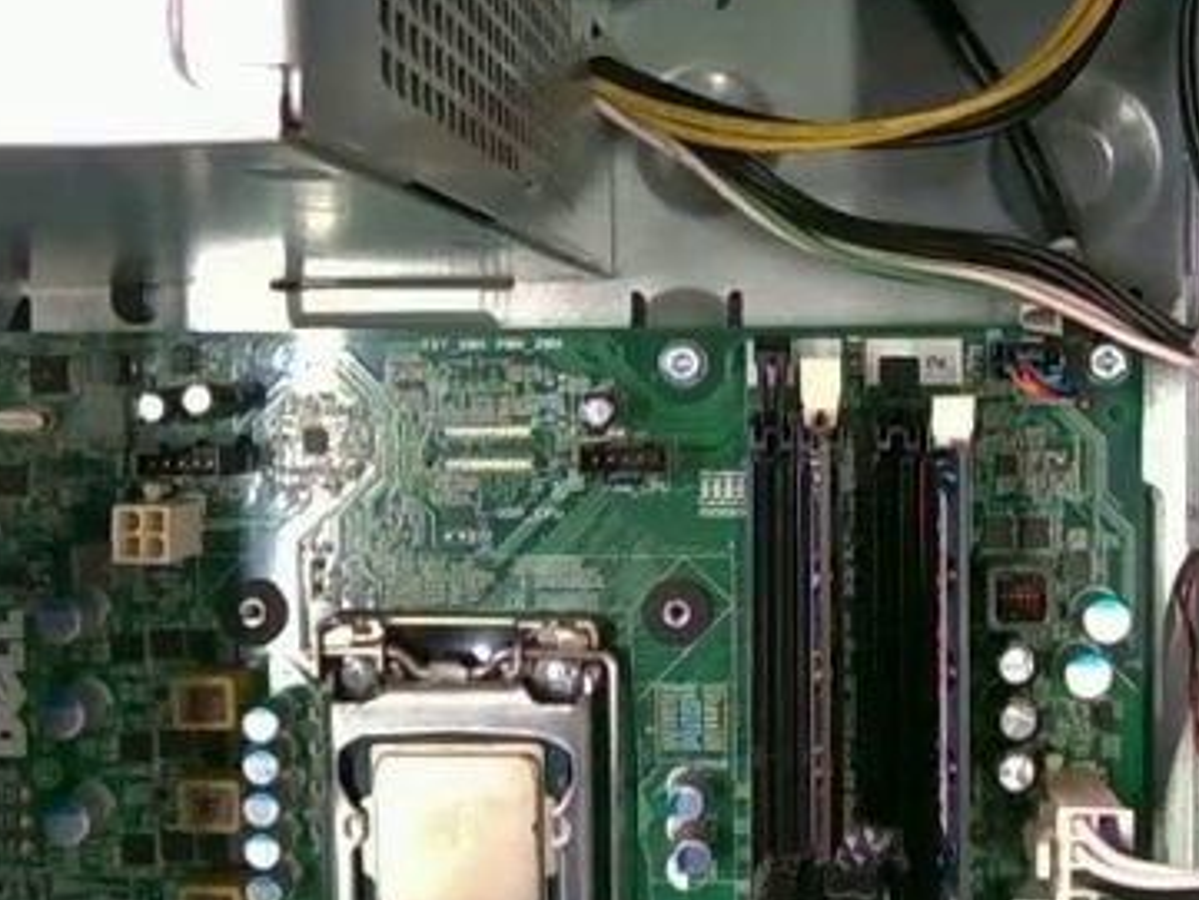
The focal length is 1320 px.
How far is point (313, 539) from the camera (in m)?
0.231
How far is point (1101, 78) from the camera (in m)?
0.234
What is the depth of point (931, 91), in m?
0.235
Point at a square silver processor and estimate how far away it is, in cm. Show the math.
Pixel: (453, 811)
Endpoints: (370, 836), (546, 836)
Apparent span = 546 - 370 = 176 px
Real span ≈ 3.0 cm
Distance = focal length * real span / apparent span = 1320 * 3.0 / 176 = 22.5 cm
